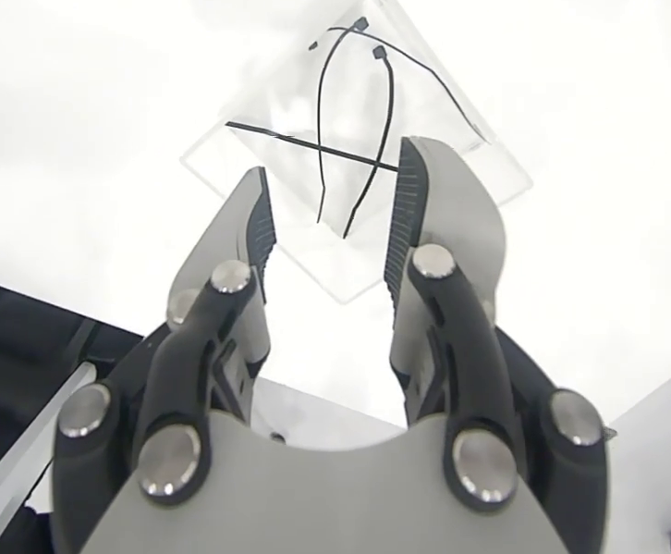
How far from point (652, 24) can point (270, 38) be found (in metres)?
0.155

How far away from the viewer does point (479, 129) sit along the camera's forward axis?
177mm

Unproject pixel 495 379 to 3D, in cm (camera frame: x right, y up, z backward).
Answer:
(2.6, -1.5, -7.4)

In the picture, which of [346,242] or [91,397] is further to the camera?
[346,242]

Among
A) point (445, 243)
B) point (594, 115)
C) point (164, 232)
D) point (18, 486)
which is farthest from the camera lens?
point (18, 486)

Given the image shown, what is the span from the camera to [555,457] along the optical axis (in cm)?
7.0

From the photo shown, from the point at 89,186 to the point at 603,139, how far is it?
0.816ft

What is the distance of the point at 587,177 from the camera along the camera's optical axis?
7.59 inches

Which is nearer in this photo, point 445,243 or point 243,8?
point 445,243

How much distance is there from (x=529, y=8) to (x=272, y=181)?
134mm

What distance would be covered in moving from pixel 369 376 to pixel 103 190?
193 millimetres

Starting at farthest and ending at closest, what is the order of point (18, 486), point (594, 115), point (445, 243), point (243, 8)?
1. point (18, 486)
2. point (594, 115)
3. point (243, 8)
4. point (445, 243)

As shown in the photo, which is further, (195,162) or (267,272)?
(267,272)

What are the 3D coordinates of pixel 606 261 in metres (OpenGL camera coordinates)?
(0.144, 0.011, -0.226)

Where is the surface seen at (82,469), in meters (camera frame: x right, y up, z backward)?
(-0.038, -0.027, -0.070)

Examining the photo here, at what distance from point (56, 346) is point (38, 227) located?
1.604ft

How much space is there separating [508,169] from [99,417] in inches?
7.21

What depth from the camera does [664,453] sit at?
1556mm

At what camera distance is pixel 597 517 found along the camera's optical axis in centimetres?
6.9

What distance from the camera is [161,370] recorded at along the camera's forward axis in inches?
2.98

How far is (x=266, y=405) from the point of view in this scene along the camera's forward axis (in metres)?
1.487

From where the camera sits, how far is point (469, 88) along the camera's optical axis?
16.5 centimetres

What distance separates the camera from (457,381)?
0.240 feet
